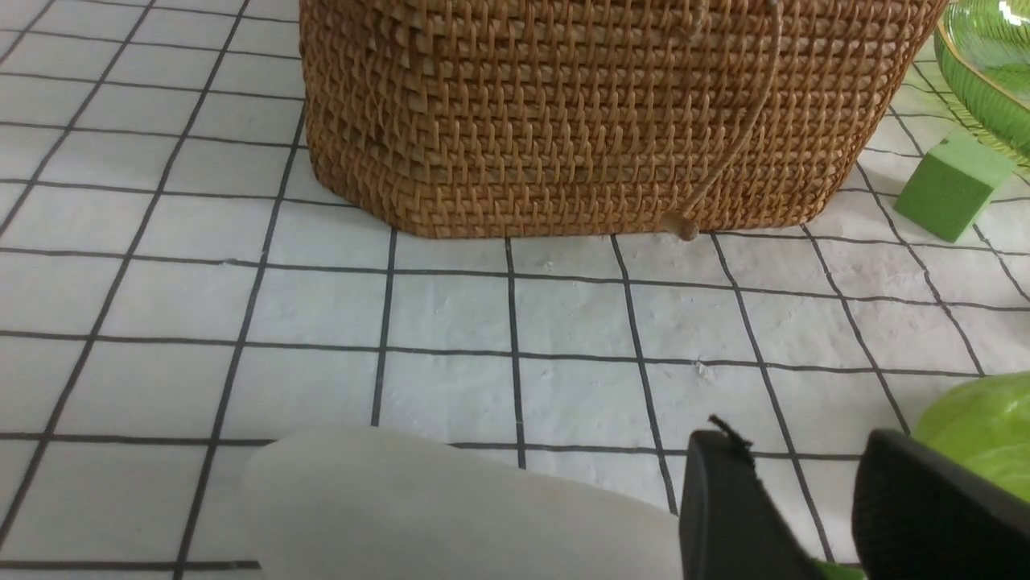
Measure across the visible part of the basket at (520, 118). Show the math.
True size ≈ 23.6 cm
Opposite edges: (306, 119), (879, 119)
Size in pixels = 879 − 306 = 573 px
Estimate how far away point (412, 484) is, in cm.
20.3
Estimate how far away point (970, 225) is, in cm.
34.4
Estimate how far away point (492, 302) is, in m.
0.28
